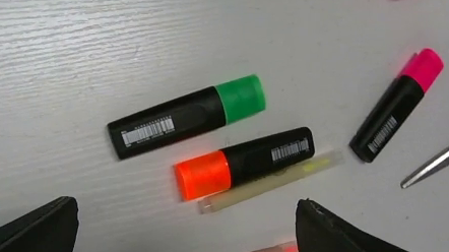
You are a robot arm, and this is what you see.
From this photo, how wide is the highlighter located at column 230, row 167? 1.0 in.
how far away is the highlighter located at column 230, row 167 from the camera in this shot 10.4 in.
